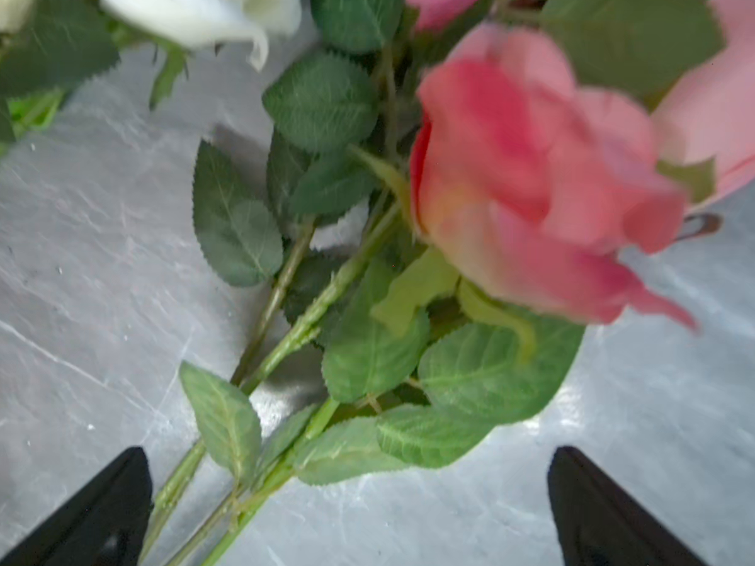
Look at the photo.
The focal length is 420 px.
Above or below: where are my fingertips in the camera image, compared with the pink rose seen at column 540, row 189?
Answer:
below
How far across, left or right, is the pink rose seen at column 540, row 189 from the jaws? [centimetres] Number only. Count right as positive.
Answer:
3.7
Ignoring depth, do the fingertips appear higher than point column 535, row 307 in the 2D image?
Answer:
no
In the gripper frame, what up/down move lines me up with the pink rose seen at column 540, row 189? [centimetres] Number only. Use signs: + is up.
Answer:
5.7
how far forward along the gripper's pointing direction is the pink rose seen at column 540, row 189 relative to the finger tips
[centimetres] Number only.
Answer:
1.6
